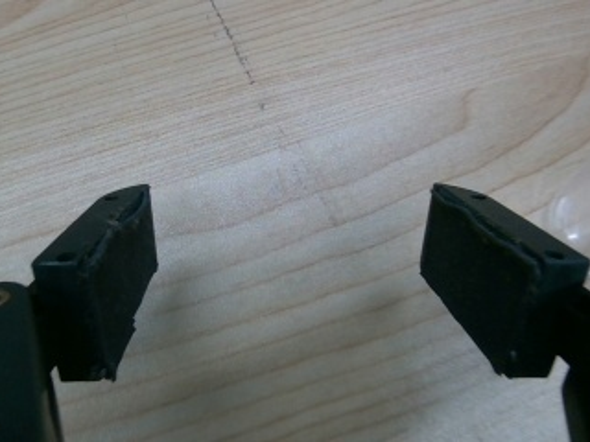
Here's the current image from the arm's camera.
Question: From this vantage point, how far off is pixel (283, 225)?
[A] 8.7 inches
[B] 2.6 inches
[C] 1.4 inches
[D] 4.7 inches
Answer: [D]

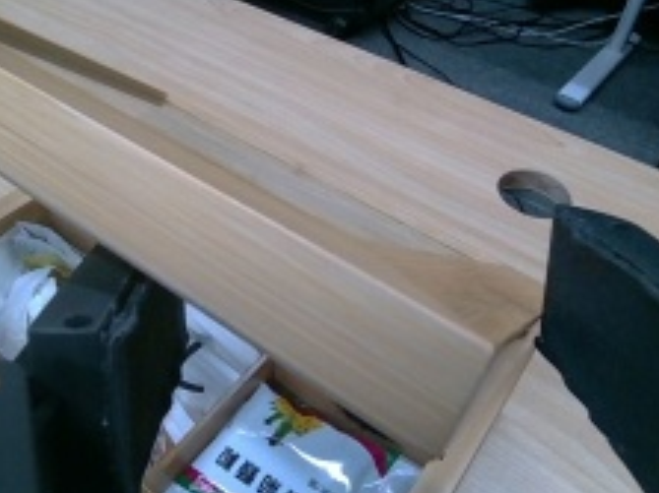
Question: From this vantage point, how far off is pixel (415, 63)?
[A] 206.6 inches
[B] 43.9 inches
[C] 123.3 inches
[D] 73.6 inches
Answer: [D]

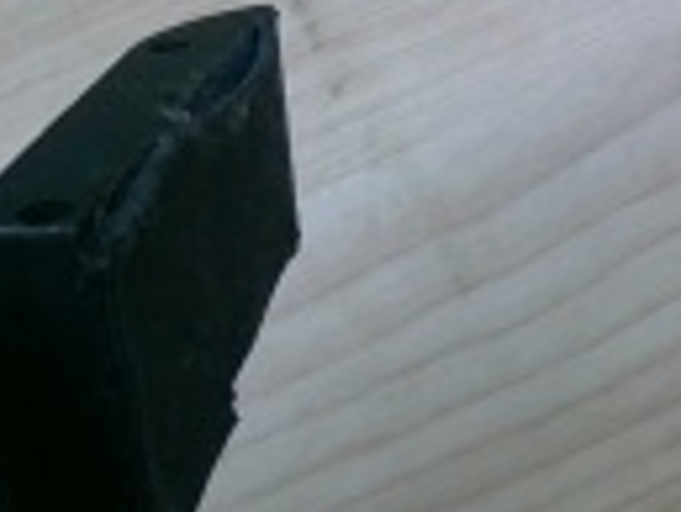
Question: From this vantage point, how far off is pixel (65, 361)?
[A] 5.6 inches
[B] 3.0 inches
[C] 10.5 inches
Answer: [B]

